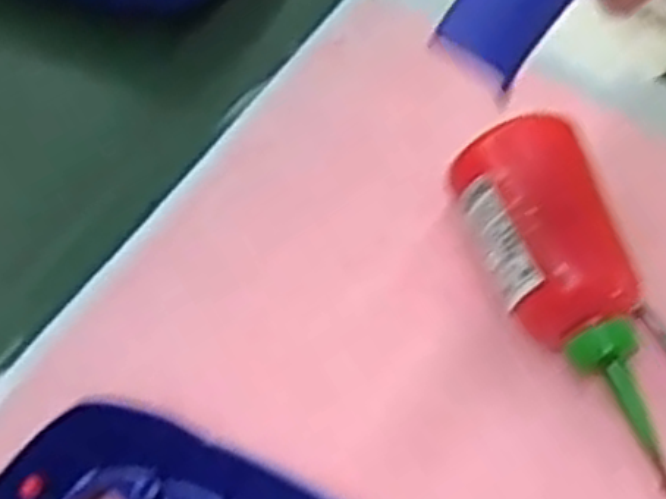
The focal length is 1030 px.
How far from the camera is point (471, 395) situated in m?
0.47

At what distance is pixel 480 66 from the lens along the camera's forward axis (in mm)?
281

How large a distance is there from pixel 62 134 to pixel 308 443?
0.23m

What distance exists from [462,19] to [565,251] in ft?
0.61

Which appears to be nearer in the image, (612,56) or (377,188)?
(377,188)

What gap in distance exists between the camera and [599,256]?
451 millimetres

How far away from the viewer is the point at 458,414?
47.5 centimetres

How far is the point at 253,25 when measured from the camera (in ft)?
2.03

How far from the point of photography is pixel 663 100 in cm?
55.1

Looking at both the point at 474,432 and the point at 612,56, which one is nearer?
the point at 474,432

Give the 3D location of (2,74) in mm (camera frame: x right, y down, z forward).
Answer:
(-186, -99, 576)

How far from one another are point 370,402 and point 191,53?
0.24m

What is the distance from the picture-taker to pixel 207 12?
0.60 meters

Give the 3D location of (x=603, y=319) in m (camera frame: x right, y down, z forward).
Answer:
(0.116, 0.030, 0.445)

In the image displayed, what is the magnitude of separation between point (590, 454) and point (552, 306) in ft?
0.23

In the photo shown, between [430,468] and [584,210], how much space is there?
136 millimetres

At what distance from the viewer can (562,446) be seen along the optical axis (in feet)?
1.52

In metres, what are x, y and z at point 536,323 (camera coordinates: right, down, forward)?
(0.089, 0.033, 0.455)

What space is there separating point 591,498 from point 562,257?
0.11 meters

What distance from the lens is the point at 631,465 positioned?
0.45 metres

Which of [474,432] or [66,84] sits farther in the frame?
[66,84]
